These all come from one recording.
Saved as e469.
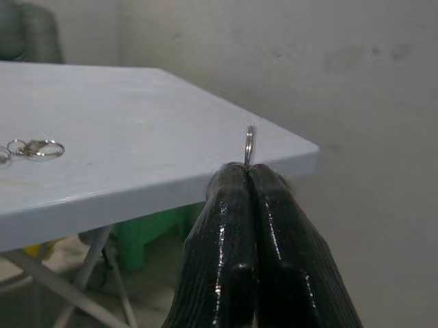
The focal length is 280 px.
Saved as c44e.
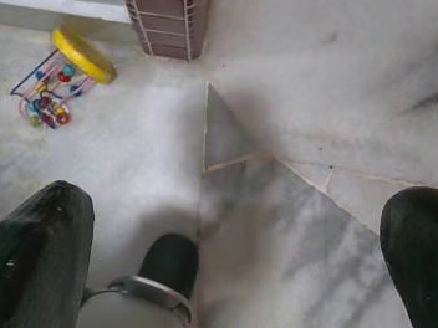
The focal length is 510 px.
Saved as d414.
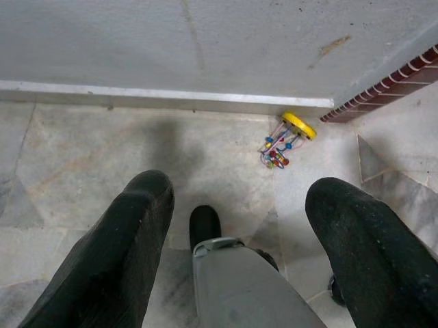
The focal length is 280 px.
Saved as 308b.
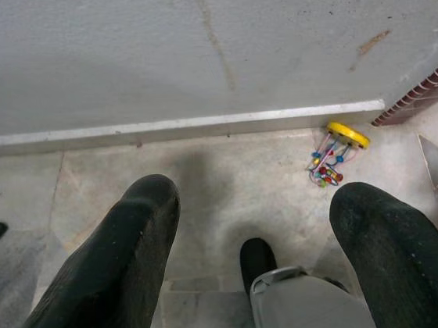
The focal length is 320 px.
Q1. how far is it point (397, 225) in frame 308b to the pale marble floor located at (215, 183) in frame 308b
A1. 62.0 centimeters.

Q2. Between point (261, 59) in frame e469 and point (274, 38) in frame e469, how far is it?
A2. 6.3 centimeters.

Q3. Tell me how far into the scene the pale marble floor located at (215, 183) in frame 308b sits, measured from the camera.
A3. 68.7 centimeters.

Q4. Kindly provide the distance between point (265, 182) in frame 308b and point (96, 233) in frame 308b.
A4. 61.9 centimeters.

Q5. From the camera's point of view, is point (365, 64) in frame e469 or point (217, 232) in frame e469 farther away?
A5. Point (365, 64) in frame e469.

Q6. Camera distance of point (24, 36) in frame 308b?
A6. 35.0 centimeters.

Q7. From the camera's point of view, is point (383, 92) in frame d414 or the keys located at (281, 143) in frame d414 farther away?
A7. The keys located at (281, 143) in frame d414.

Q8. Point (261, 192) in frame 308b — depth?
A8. 67.2 centimeters.

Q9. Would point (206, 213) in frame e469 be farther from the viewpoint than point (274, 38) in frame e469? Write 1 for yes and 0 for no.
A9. 0

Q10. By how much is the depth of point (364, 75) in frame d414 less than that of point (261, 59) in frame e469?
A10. 34.6 centimeters.

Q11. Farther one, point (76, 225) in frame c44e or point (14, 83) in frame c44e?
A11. Point (14, 83) in frame c44e.

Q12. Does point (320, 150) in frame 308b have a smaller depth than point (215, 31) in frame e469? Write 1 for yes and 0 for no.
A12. 1

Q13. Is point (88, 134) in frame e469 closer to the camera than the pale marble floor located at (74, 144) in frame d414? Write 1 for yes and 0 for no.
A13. 1

